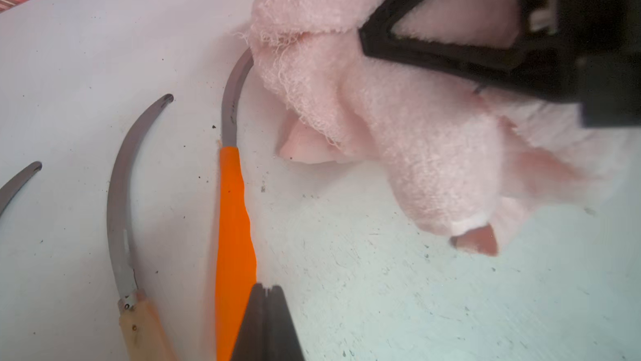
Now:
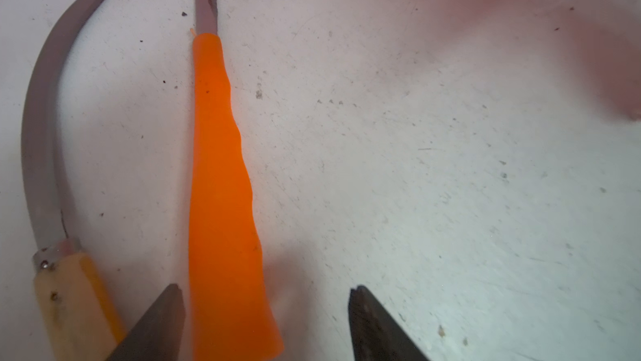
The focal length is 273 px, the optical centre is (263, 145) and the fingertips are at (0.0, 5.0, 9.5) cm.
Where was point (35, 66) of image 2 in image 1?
[115, 164]
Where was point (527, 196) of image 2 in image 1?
[441, 272]
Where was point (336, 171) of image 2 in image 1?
[313, 247]
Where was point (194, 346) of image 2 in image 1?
out of view
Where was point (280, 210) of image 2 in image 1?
[274, 274]
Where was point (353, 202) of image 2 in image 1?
[323, 270]
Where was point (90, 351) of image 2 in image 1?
out of view
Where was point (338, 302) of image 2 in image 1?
[310, 339]
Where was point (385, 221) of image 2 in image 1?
[344, 285]
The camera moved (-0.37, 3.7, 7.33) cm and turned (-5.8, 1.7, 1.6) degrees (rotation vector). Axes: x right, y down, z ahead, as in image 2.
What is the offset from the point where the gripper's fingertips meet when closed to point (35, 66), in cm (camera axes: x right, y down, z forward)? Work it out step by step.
Same point in image 1: (115, 164)
Lens distortion: small, but non-square pixels can throw off triangulation
Estimated depth ≈ 15.7 cm
Right of the camera ≈ -13.1 cm
Down from the camera ≈ -4.3 cm
Offset = (right, down, depth) - fingertips = (-13.1, -4.3, 15.7) - (0.0, 5.0, 9.5) = (-13.1, -9.3, 6.2) cm
Between the fingers? no
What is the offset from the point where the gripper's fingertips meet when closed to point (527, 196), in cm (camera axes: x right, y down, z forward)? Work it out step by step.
Same point in image 1: (441, 272)
Lens distortion: small
Corrected for the turn = (441, 272) rotated by (5.8, -1.7, -1.6) degrees = (426, 233)
Shift in x = 426 - 527 = -101 px
Pixels from centre = 426 - 263 = 163 px
Depth = (focal length · move right - pixels from centre · move ahead) / shift = (273 · (-0.37) - 163 · 7.33) / (-101) = (-101.01 - 1194.79) / (-101) = -1295.8 / (-101) = 12.8 cm
Right of the camera ≈ 12.4 cm
Down from the camera ≈ 2.2 cm
Offset = (right, down, depth) - fingertips = (12.4, 2.2, 12.8) - (0.0, 5.0, 9.5) = (12.4, -2.8, 3.3) cm
Between the fingers? no
